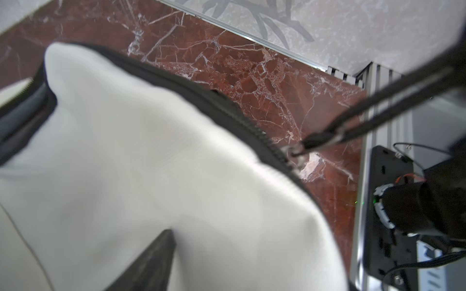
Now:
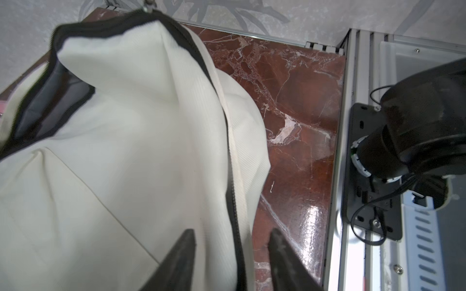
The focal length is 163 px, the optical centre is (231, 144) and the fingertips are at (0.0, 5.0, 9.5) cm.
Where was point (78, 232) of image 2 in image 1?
out of view
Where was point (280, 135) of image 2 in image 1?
[305, 170]
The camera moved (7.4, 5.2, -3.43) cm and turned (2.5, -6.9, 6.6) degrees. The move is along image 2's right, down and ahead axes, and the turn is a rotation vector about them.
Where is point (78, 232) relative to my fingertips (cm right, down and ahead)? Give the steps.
Same point in image 1: out of view, so can't triangulate
Depth ~ 14.8 cm
Right of the camera ~ -14.0 cm
Down from the camera ~ 7.5 cm
Offset = (right, down, depth) - fingertips = (-14.0, 7.5, 14.8) - (0.0, 5.0, 9.5) = (-14.0, 2.5, 5.3) cm
Would the fingertips close on that exact spot? no
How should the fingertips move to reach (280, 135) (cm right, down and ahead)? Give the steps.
Same point in image 1: (305, 170)
Lens distortion: small
Without the rotation = (305, 170) rotated by (-2.5, 6.9, -6.6) degrees = (334, 169)
Disparity in x = 334 - 280 = 54 px
Pixels from centre = 334 - 231 = 103 px
Depth = (focal length * move right - pixels from centre * move ahead) / disparity = (163 * 7.4 - 103 * (-3.43)) / 54 = (1206.2 - (-353.29)) / 54 = 1559.49 / 54 = 28.9 cm
Right of the camera = (x - centre x) * depth / focal length = (280 - 231) * 28.9 / 163 = 8.7 cm
Down from the camera = (y - centre y) * depth / focal length = (135 - 144) * 28.9 / 163 = -1.6 cm
Offset = (right, down, depth) - fingertips = (8.7, -1.6, 28.9) - (0.0, 5.0, 9.5) = (8.7, -6.6, 19.4) cm
Would the fingertips close on that exact spot? no
